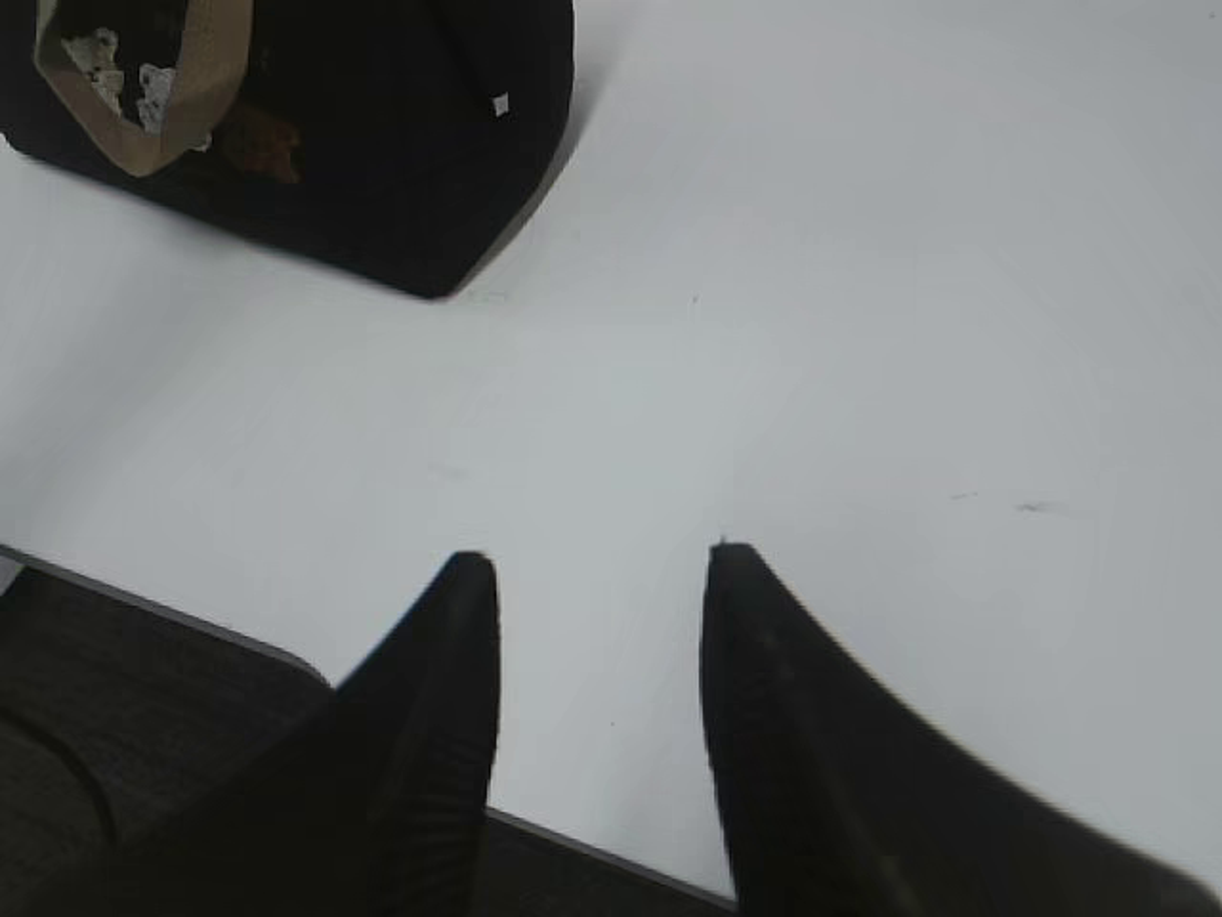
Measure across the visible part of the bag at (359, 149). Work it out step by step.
True size ≈ 27.8 cm
Endpoints: (14, 149), (560, 149)
Size in the image = 560 - 14 = 546 px
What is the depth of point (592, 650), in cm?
34.3
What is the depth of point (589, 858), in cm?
30.7
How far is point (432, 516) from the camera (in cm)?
37.2
